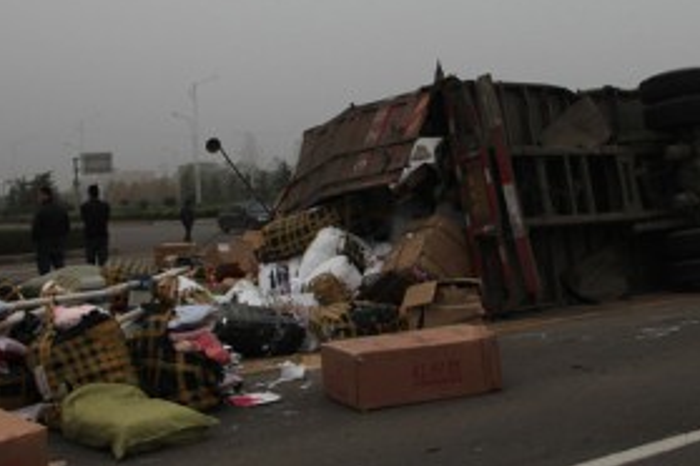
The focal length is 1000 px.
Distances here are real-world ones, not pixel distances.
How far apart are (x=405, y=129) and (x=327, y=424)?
5984 mm

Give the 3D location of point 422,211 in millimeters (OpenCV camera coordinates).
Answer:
(864, -252, 11756)

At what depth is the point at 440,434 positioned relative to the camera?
5817 millimetres

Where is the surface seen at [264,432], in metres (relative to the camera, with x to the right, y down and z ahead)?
(-0.51, 1.21, 6.23)

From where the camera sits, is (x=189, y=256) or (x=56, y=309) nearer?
(x=56, y=309)

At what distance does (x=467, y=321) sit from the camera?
9298 mm

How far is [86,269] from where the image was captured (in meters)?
11.7

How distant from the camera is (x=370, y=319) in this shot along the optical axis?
9.19 m

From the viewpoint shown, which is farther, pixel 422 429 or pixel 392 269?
pixel 392 269

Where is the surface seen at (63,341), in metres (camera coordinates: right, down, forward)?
(-1.84, 0.70, 6.68)

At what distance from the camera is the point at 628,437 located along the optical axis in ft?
17.8

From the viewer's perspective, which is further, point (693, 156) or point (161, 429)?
point (693, 156)

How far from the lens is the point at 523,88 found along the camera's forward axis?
11.8 m

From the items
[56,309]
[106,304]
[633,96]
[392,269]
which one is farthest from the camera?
[633,96]

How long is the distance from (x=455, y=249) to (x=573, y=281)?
1.75 m

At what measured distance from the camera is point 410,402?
264 inches

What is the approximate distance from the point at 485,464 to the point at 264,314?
4526 millimetres

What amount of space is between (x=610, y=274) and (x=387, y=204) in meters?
2.83

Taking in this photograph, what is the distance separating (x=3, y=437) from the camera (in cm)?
483

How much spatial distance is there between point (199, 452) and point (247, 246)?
6.80 metres

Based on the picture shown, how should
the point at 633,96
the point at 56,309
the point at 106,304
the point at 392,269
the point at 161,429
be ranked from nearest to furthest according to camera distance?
1. the point at 161,429
2. the point at 56,309
3. the point at 106,304
4. the point at 392,269
5. the point at 633,96

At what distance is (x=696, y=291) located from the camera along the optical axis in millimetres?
12154

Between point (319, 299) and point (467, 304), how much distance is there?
1.82 meters
